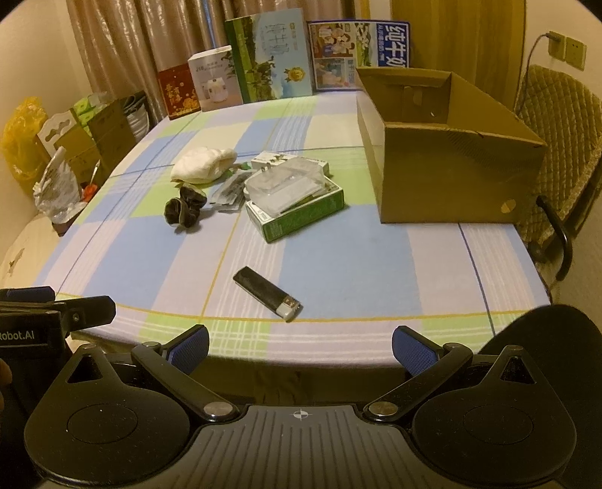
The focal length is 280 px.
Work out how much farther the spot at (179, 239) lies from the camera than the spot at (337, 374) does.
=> 129 mm
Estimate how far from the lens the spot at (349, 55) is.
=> 624 mm
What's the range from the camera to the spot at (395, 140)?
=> 254 mm
